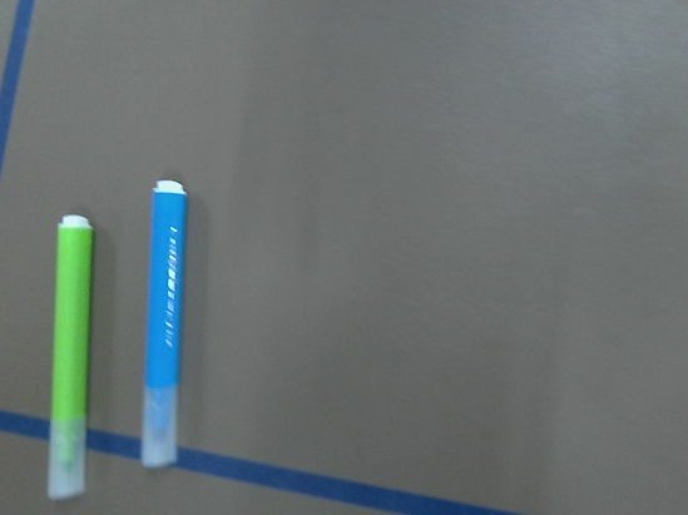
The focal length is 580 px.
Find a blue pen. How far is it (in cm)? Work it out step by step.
Position in the image: (163, 352)
Edges: (158, 467), (169, 180)
Apparent span = √((169 − 158)² + (467 − 180)²) = 287 px
Actual span ≈ 13.7 cm
Depth = focal length × actual span ÷ apparent span = 580 × 13.7 ÷ 287 = 27.7 cm
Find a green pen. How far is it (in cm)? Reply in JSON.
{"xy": [73, 254], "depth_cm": 28.8}
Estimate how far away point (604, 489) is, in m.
0.256
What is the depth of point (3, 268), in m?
0.306
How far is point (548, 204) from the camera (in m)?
0.274
